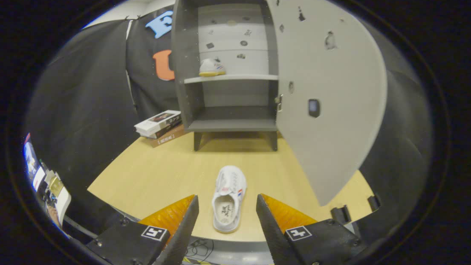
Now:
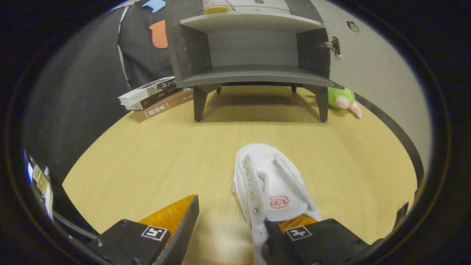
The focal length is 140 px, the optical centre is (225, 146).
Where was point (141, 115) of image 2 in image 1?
[155, 142]
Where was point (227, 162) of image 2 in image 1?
[213, 176]
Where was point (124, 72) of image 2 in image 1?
[131, 97]
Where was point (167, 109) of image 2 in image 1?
[173, 138]
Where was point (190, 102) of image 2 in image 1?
[190, 136]
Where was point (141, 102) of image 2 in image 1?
[155, 133]
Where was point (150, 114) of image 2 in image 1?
[161, 142]
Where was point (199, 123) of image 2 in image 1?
[196, 152]
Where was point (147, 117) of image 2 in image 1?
[159, 144]
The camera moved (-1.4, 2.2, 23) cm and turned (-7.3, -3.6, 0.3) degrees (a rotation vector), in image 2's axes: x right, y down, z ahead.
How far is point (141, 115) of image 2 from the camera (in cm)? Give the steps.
Match in image 1: (155, 142)
Lens distortion: too large to triangulate
Depth ≈ 42.0 cm
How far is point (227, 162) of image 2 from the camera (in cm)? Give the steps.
Match in image 1: (213, 176)
Lens distortion: small
Corrected for the turn = (213, 176) rotated by (7.3, 3.6, -0.3) degrees = (222, 158)
Disparity in x = 222 − 227 = -5 px, too small to triangulate
Depth ≈ 23.6 cm
